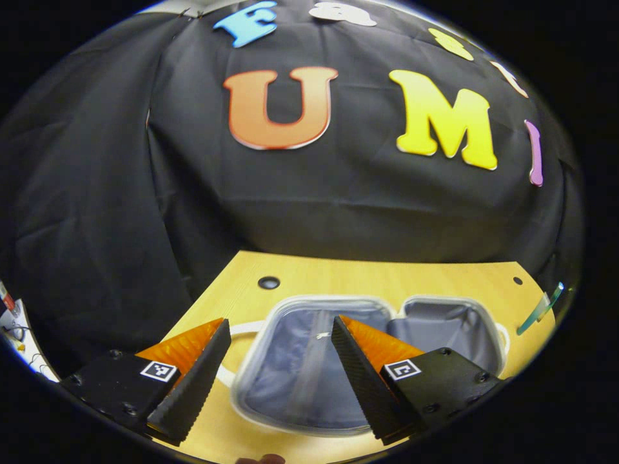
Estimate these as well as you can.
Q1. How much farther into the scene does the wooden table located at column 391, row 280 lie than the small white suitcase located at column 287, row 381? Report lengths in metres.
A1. Approx. 0.300 meters.

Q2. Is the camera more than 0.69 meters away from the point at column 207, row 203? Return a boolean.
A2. False

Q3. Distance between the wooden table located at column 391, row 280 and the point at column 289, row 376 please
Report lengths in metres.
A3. Approx. 0.379 meters.

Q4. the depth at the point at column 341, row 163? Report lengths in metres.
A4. Approx. 0.476 meters.

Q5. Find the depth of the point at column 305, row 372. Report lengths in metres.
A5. Approx. 0.207 meters.

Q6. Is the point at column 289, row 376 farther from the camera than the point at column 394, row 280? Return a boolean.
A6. False

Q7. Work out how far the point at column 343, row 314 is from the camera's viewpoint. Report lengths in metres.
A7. Approx. 0.309 meters.

